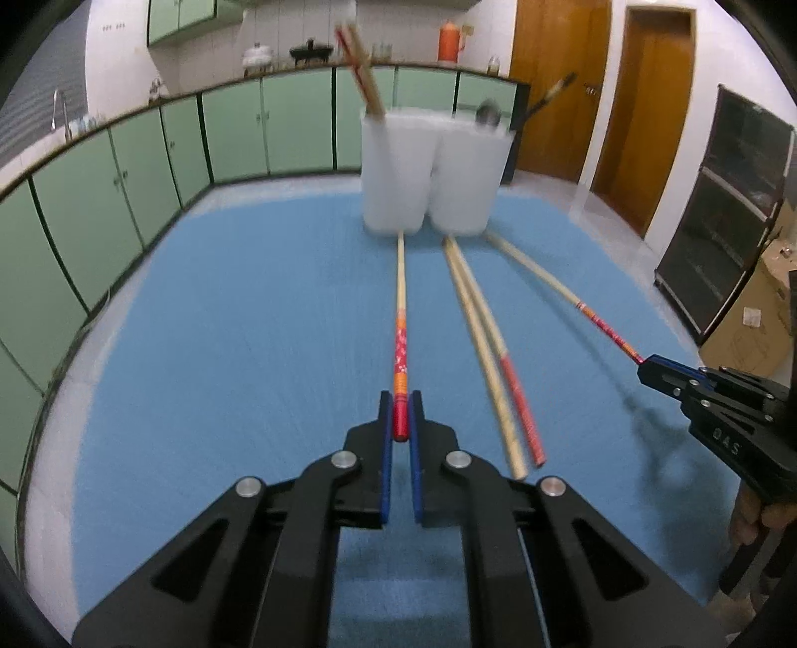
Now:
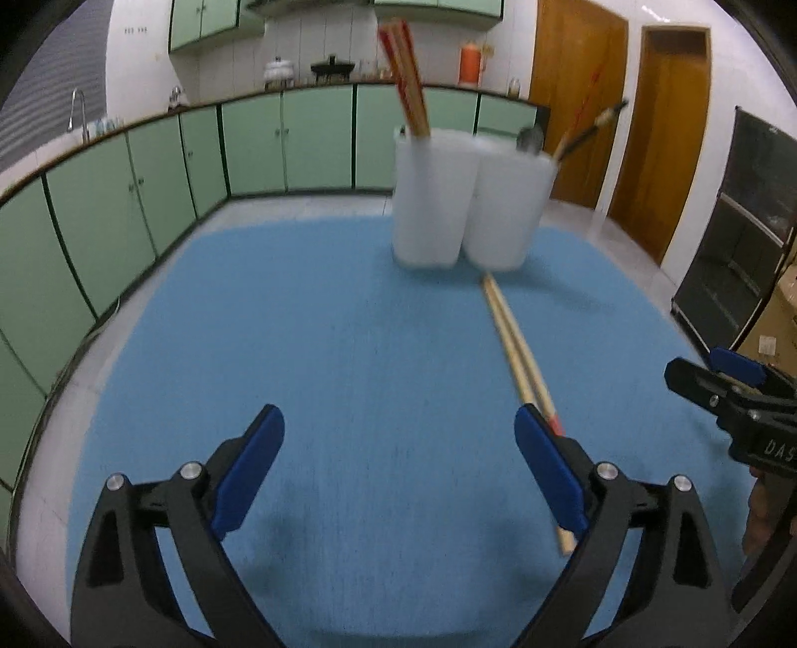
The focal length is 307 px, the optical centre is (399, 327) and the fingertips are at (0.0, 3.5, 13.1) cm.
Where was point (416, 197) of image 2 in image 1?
[379, 171]
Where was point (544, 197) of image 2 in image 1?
[503, 168]
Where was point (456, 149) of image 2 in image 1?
[414, 126]
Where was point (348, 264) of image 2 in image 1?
[322, 238]
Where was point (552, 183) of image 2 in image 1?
[509, 154]
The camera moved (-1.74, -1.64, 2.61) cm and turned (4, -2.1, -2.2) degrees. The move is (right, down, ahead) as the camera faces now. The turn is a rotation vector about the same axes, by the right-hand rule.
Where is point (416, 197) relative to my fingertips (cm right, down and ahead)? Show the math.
Match in image 1: (379, 171)
Lens distortion: too large to triangulate
Estimated depth: about 24.3 cm
Right of the camera: about 1.4 cm
Down from the camera: about -11.0 cm
Offset = (right, down, depth) - fingertips = (1.4, -11.0, 24.3) - (0.0, 3.5, 13.1) = (1.4, -14.5, 11.2) cm
Between the fingers? no
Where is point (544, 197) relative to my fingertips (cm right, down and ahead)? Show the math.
Match in image 1: (503, 168)
Lens distortion: too large to triangulate
Estimated depth: about 24.7 cm
Right of the camera: about 13.7 cm
Down from the camera: about -12.2 cm
Offset = (right, down, depth) - fingertips = (13.7, -12.2, 24.7) - (0.0, 3.5, 13.1) = (13.7, -15.7, 11.6) cm
Between the fingers? no
